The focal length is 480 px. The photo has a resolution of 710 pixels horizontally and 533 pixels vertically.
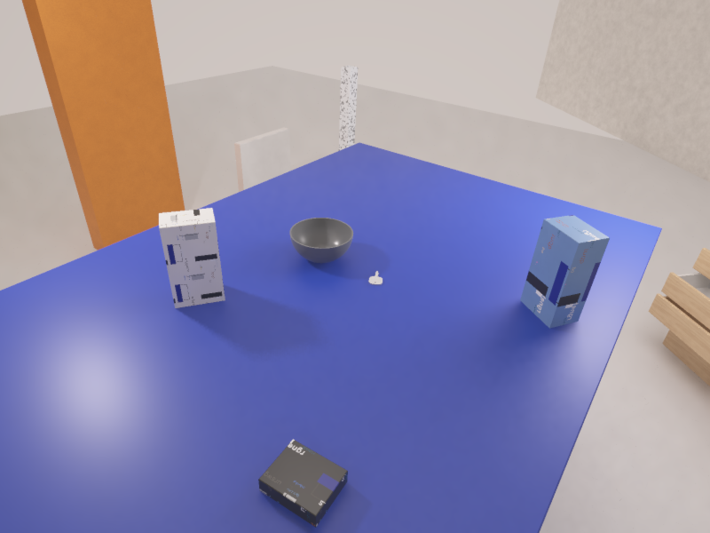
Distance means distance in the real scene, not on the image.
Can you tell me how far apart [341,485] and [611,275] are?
78.3 centimetres

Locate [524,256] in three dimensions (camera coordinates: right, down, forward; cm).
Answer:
(39.1, -2.4, 111.2)

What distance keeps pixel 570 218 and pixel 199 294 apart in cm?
69.4

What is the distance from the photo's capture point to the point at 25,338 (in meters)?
0.810

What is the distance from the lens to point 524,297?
95.2 cm

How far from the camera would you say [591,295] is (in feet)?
3.256

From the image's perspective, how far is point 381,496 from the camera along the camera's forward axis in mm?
604

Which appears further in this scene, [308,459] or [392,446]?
[392,446]

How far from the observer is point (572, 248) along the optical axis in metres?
0.810

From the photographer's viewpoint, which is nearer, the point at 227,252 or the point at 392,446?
the point at 392,446

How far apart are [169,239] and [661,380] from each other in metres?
1.922

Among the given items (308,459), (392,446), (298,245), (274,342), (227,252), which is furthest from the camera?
(227,252)

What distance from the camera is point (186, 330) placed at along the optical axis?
0.845 meters

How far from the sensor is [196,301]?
902mm

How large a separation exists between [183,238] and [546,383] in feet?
2.136

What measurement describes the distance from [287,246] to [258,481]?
23.52 inches

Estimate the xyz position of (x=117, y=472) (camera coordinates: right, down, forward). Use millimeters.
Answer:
(-303, 262, 615)

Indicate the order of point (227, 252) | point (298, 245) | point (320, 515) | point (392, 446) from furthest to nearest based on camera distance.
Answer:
point (227, 252) > point (298, 245) > point (392, 446) > point (320, 515)

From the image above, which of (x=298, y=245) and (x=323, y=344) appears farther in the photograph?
(x=298, y=245)

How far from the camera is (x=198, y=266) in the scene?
34.05 inches

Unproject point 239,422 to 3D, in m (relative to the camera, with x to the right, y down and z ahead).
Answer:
(-0.165, 0.223, 0.688)

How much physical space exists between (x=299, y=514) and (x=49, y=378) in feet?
1.487

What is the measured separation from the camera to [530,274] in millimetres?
924
